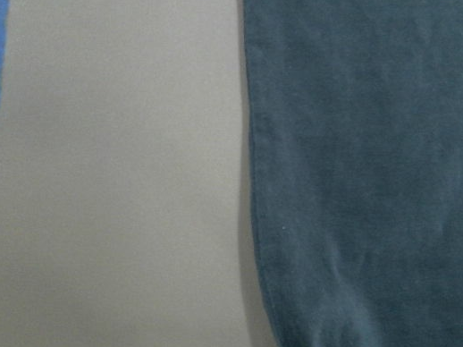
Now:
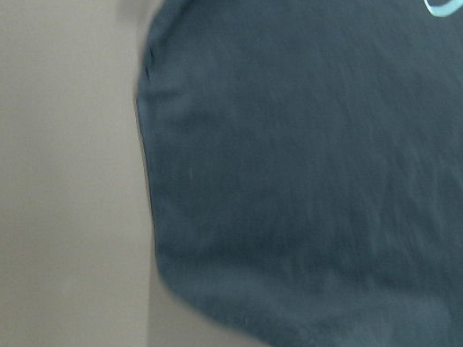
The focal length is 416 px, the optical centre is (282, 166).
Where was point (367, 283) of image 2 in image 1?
out of view
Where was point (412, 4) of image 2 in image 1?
out of view
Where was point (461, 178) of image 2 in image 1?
out of view
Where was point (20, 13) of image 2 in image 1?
out of view
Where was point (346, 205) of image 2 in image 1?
out of view
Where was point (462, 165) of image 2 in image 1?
out of view
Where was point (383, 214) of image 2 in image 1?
out of view
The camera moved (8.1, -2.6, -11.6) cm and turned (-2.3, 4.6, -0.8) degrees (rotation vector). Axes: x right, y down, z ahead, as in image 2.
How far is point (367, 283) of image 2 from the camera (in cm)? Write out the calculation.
Same point in image 1: out of view, so can't triangulate
Depth ≈ 32.6 cm
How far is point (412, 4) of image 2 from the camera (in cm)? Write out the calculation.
Same point in image 1: out of view, so can't triangulate
Depth ≈ 38.8 cm
